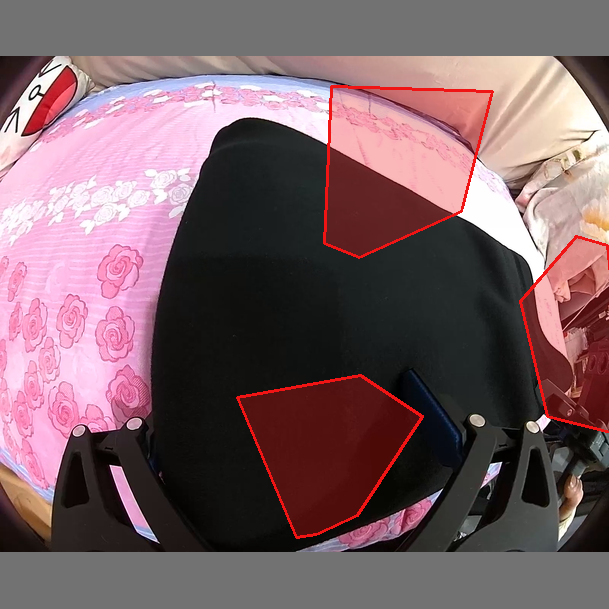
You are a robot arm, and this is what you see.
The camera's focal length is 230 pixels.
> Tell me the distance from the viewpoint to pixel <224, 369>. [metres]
It's about 0.074 m away.
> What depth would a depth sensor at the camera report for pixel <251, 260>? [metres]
Around 0.085 m.
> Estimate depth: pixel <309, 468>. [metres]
The camera is 0.076 m from pixel <309, 468>.
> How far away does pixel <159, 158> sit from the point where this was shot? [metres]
Its depth is about 0.160 m.
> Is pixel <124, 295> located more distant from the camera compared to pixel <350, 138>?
Nope.
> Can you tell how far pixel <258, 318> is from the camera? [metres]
Maybe 0.083 m.
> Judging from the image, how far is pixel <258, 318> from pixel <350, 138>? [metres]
Close to 0.288 m.
